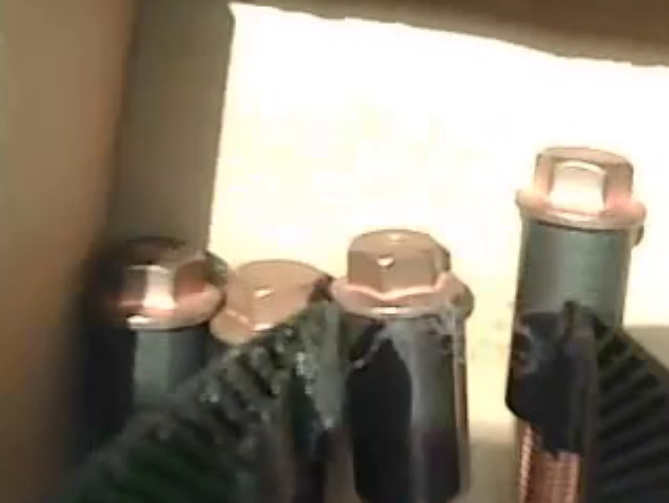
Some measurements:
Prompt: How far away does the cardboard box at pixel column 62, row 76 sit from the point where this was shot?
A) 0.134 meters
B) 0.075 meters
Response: A)

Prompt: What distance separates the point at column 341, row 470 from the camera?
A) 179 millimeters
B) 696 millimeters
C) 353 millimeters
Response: A)

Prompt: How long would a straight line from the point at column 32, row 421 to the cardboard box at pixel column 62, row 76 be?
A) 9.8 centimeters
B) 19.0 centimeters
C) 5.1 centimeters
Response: C)

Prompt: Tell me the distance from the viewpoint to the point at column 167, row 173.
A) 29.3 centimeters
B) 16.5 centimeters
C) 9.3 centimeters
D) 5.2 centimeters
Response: B)

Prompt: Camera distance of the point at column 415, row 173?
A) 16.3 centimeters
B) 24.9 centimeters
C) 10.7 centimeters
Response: A)

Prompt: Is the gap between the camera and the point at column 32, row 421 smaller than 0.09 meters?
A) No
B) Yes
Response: A)

